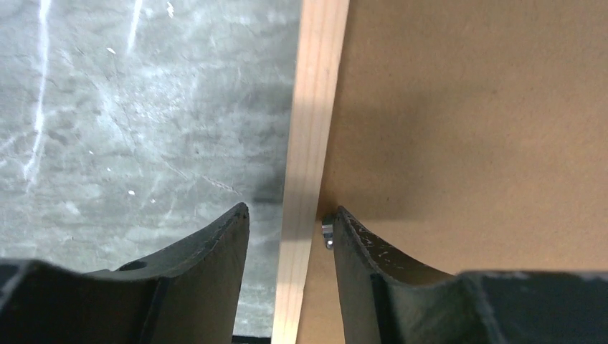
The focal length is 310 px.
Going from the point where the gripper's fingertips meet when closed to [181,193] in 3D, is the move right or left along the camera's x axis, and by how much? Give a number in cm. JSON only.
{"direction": "left", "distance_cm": 5.6}

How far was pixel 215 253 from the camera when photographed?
0.302ft

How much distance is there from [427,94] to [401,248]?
0.085 m

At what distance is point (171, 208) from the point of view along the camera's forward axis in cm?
16.1

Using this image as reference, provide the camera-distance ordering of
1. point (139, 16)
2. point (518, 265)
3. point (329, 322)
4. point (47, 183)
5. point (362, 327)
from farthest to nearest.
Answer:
point (329, 322) → point (518, 265) → point (47, 183) → point (139, 16) → point (362, 327)

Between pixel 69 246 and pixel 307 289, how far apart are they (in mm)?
138

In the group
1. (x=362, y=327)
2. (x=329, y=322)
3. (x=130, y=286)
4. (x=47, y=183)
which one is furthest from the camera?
(x=329, y=322)

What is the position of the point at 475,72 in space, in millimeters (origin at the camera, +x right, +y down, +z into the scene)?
(71, -41, 125)

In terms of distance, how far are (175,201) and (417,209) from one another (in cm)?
12.4

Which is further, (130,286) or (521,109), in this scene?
(521,109)

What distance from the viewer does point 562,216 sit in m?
0.161

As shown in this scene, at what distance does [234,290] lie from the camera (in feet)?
0.387

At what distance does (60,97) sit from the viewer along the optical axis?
129mm

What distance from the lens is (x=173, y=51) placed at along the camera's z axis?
12.2 cm

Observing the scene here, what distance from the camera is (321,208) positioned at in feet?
0.511

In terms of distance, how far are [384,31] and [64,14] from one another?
0.120 metres

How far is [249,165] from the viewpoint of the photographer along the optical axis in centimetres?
14.9

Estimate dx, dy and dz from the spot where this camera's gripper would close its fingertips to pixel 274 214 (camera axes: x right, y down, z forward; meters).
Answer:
(-0.009, 0.004, 0.016)

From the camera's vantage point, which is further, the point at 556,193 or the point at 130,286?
the point at 556,193

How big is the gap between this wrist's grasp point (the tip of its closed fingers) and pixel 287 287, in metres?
0.053

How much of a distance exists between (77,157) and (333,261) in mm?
139

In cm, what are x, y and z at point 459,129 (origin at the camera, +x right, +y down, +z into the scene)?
(7.0, -2.0, 13.8)

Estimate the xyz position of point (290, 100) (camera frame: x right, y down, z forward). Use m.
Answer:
(-0.005, -0.032, 0.134)

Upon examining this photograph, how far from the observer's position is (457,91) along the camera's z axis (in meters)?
0.129

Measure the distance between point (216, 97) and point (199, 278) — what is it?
80 mm

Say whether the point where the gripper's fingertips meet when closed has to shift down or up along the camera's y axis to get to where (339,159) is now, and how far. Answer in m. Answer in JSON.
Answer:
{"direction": "up", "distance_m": 0.024}

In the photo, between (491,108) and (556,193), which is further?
(556,193)
